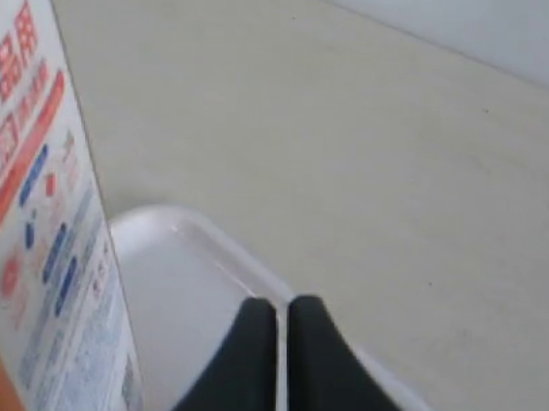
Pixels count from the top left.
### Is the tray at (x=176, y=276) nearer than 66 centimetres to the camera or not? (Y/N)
Y.

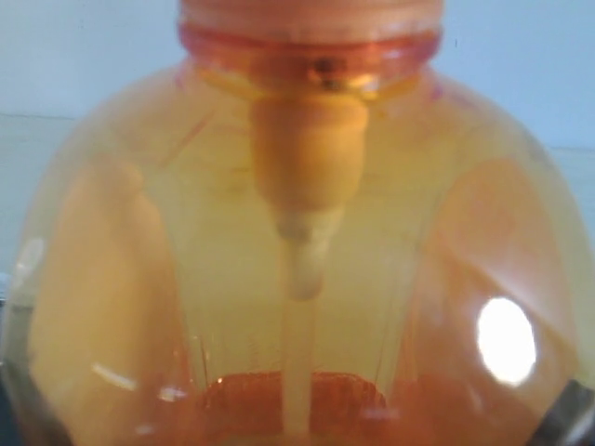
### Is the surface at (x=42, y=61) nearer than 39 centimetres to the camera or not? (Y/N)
N.

